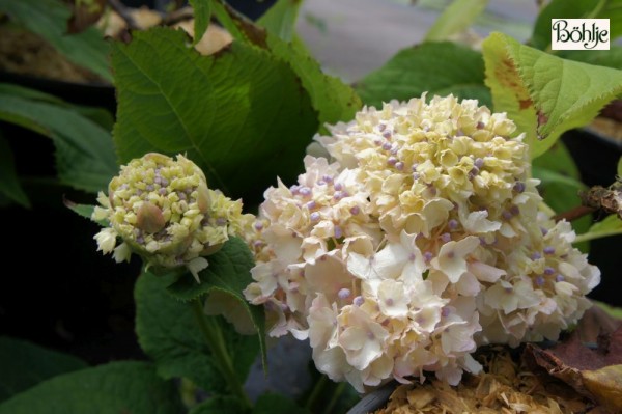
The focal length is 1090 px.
Is the surface at (171, 123) or the surface at (418, 177) the nearer one?
The surface at (418, 177).

Is the surface at (509, 185) or the surface at (508, 80) the nearer one?
The surface at (509, 185).

what is distance between the surface at (171, 123) and the green hydrangea bud cluster @ (166, 215)
Measure in cm.
11.7 centimeters.

